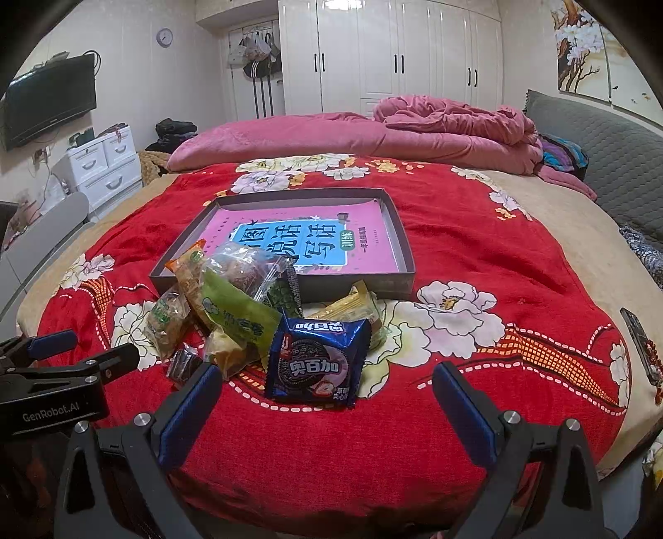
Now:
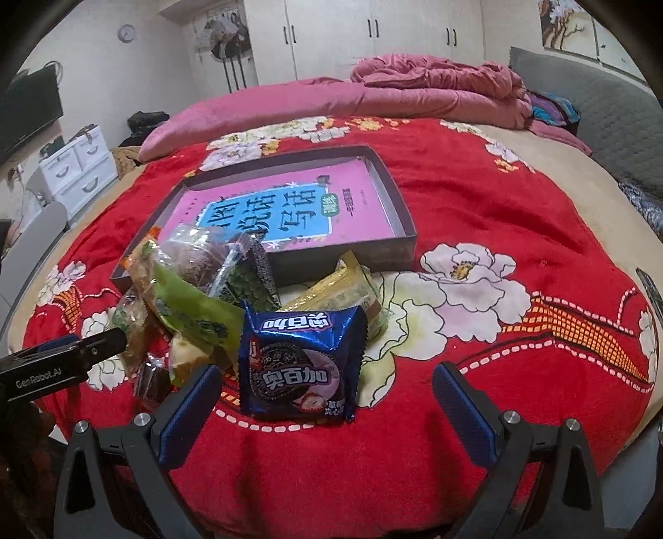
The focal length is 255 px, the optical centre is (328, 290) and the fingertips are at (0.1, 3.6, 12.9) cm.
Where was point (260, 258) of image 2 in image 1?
[292, 278]
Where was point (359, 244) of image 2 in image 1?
[369, 276]
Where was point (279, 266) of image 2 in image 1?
[303, 286]
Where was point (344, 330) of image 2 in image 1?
[354, 335]
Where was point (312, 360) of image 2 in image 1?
[329, 354]
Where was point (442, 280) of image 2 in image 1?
[432, 309]
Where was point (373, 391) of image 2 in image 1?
[370, 386]
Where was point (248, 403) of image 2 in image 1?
[271, 387]
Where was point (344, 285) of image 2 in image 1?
[355, 306]
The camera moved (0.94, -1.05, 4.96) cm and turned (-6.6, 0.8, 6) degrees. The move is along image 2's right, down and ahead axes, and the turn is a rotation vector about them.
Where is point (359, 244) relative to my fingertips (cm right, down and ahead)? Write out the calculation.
Match in image 1: (369, 276)
Lens distortion: small
Corrected for the turn = (369, 276) rotated by (6.6, -0.8, -6) degrees = (363, 242)
Parallax in x = 363 - 359 = 4 px, too small to triangulate
Depth ≈ 18.4 cm
Right of the camera = (x - centre x) * depth / focal length = (359 - 328) * 18.4 / 255 = 2.2 cm
Down from the camera = (y - centre y) * depth / focal length = (244 - 290) * 18.4 / 255 = -3.3 cm
Offset = (right, down, depth) - fingertips = (2.2, -3.3, 18.4) - (0.1, 3.6, 12.9) = (2.1, -6.9, 5.5) cm
If I closed now, would that point be between the fingertips? no
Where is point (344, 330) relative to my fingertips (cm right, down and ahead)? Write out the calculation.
Match in image 1: (354, 335)
Lens distortion: small
Corrected for the turn = (354, 335) rotated by (6.6, -0.8, -6) degrees = (353, 302)
Parallax in y = 302 - 330 = -28 px
Pixels from centre = 302 - 290 = 12 px
Depth = (focal length * move down - pixels from centre * move ahead) / parallax = (255 * (-1.05) - 12 * 4.96) / (-28) = (-267.75 - 59.52) / (-28) = -327.27 / (-28) = 11.7 cm
Right of the camera = (x - centre x) * depth / focal length = (344 - 328) * 11.7 / 255 = 0.7 cm
Down from the camera = (y - centre y) * depth / focal length = (330 - 290) * 11.7 / 255 = 1.8 cm
Offset = (right, down, depth) - fingertips = (0.7, 1.8, 11.7) - (0.1, 3.6, 12.9) = (0.6, -1.8, -1.2) cm
If I closed now, would that point be between the fingertips? no
